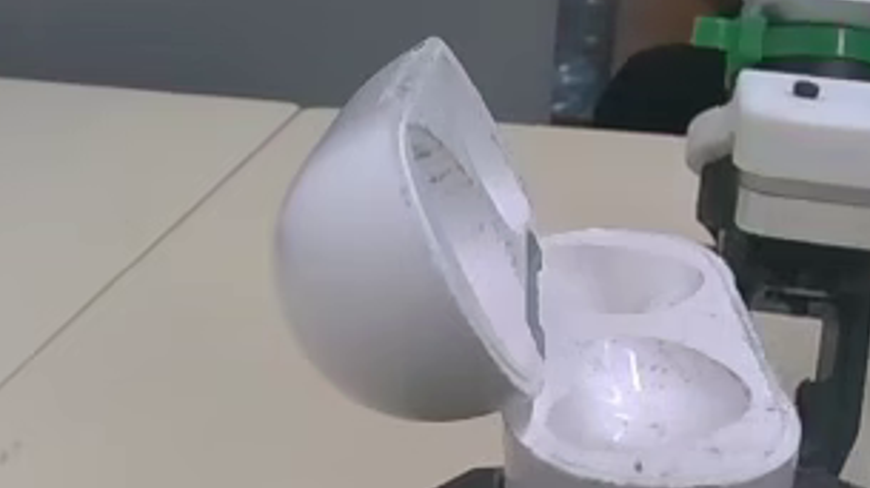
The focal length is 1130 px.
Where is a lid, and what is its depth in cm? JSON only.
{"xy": [406, 246], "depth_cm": 7.0}
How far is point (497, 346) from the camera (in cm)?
7.5
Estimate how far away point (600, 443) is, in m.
0.074
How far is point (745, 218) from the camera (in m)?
0.251
